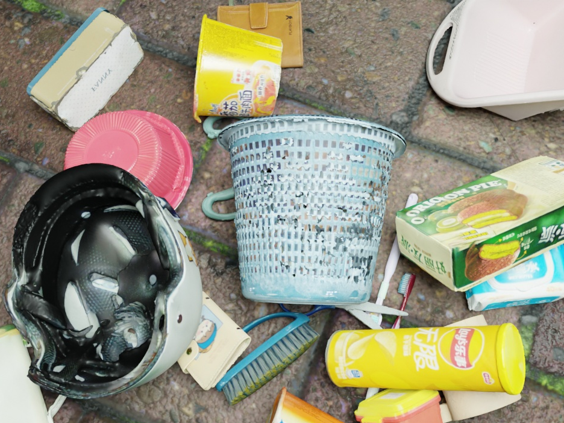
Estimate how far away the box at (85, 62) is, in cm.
80.7
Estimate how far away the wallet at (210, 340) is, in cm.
69.6
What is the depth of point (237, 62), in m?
0.71
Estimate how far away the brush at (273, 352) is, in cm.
69.3
